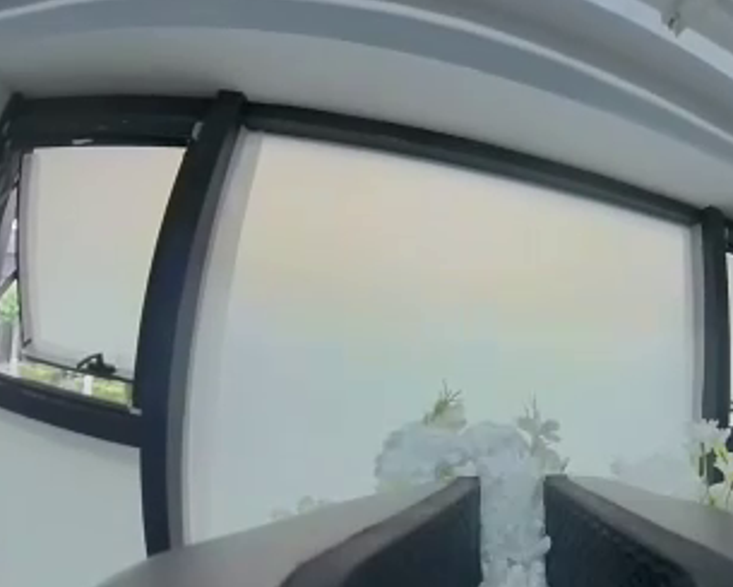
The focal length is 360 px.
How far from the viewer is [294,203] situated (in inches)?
39.46

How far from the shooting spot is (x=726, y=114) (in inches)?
25.62

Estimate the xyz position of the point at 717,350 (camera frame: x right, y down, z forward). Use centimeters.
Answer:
(111.1, 18.9, 79.8)

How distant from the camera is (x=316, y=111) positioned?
0.96 m

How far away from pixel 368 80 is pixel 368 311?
55.8 centimetres

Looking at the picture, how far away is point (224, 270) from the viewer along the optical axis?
985 millimetres

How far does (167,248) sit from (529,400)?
100.6 cm

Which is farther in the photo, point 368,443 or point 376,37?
point 368,443

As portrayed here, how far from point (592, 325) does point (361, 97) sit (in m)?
0.90

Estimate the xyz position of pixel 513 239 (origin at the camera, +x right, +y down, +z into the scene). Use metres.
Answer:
(0.406, -0.159, 0.963)

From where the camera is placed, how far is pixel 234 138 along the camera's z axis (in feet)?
3.24

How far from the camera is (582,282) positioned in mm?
937

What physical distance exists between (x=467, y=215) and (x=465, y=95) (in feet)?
1.08

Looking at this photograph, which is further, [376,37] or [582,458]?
[582,458]

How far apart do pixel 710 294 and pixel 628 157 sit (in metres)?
0.59

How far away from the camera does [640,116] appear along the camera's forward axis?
2.180 ft

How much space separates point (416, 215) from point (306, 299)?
14.35 inches

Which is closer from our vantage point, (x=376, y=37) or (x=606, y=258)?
(x=376, y=37)

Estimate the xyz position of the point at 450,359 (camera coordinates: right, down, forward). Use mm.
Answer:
(213, 174, 926)

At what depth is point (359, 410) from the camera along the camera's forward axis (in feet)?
3.02

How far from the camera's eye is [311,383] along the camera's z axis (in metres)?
0.94
